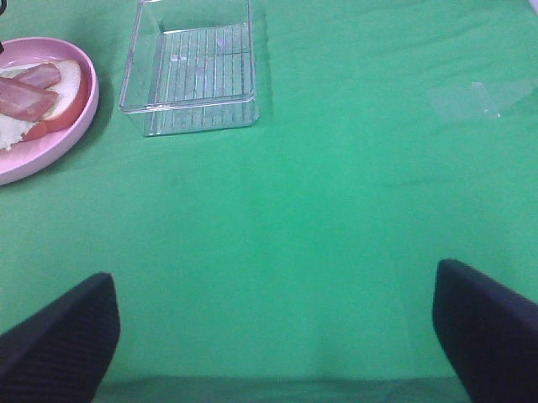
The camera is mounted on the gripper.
From this vantage point, how far off is the bacon strip located at (23, 101)?
A) 99.9 inches
B) 30.9 inches
C) 17.2 inches
D) 55.6 inches
C
Does the bacon strip located at (23, 101) appear on the right-hand side relative to the gripper?
A) Yes
B) No
B
Where along the depth axis is the plate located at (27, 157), counting from the camera?
A) 8.8 inches
B) 16.8 inches
B
